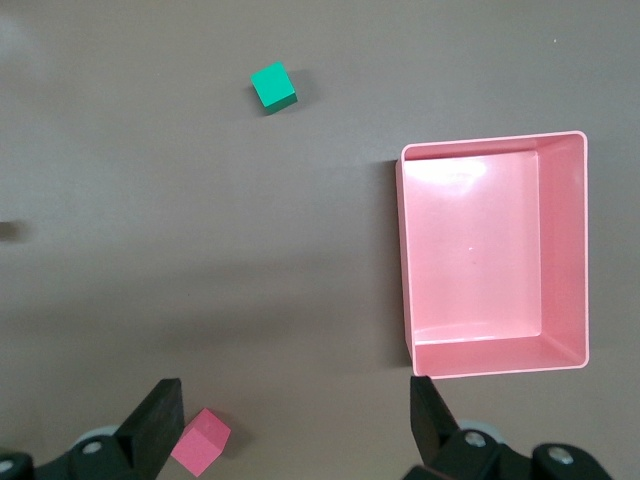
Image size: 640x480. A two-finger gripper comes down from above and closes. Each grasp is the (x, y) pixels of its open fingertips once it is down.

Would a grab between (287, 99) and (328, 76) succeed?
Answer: No

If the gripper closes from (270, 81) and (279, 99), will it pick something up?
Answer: No

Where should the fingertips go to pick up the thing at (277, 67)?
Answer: [[254, 100], [296, 80]]

